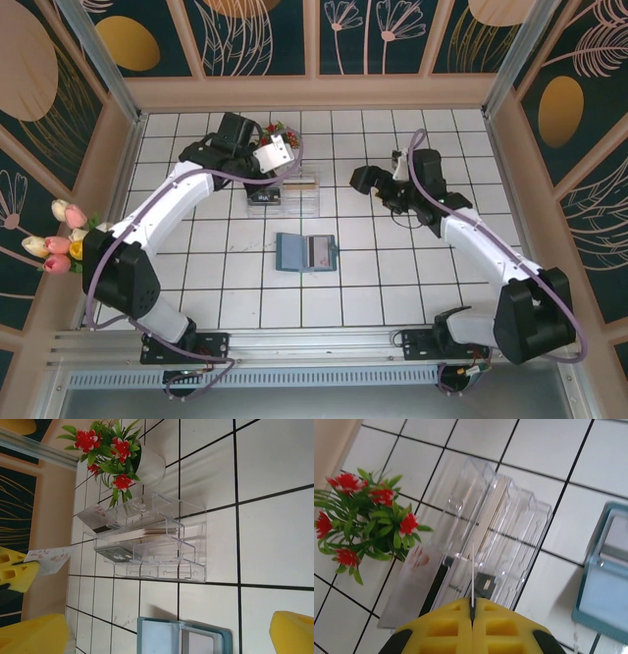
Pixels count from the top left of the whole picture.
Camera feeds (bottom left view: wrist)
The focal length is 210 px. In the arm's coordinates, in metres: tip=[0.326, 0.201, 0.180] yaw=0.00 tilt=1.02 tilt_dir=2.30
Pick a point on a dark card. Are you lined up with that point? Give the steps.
Dark card: pixel (120, 556)
Spot straight below the gripper: (293, 605)
Gap right in the image ~ -0.236 m
Gap up in the image ~ 0.078 m
Image right, in the arm's axes = (cos(yaw), sin(yaw)) = (cos(0.00), sin(0.00)) = (1.000, 0.000)
Image up, in the arm's axes = (-sin(yaw), cos(yaw)) = (0.000, 1.000)
Move = gap right * image right + gap up * image up = -0.236 * (1.000, 0.000) + 0.078 * (0.000, 1.000) = (-0.236, 0.078) m
Goal = tip + move = (0.326, 0.201) + (-0.236, 0.078) = (0.090, 0.279) m
Length of the move = sqrt((-0.236)**2 + 0.078**2) = 0.249 m
Lined up (within 0.02 m)? 0.249 >= 0.02, so no
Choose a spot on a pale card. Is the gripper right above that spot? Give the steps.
Pale card: pixel (93, 518)
Spot straight below the gripper: (293, 605)
Gap right in the image ~ -0.241 m
Gap up in the image ~ 0.135 m
Image right, in the arm's axes = (cos(yaw), sin(yaw)) = (cos(0.00), sin(0.00)) = (1.000, 0.000)
Image up, in the arm's axes = (-sin(yaw), cos(yaw)) = (0.000, 1.000)
Move = gap right * image right + gap up * image up = -0.241 * (1.000, 0.000) + 0.135 * (0.000, 1.000) = (-0.241, 0.135) m
Goal = tip + move = (0.326, 0.201) + (-0.241, 0.135) = (0.085, 0.336) m
Length of the move = sqrt((-0.241)**2 + 0.135**2) = 0.276 m
Lined up (within 0.02 m)? 0.276 >= 0.02, so no
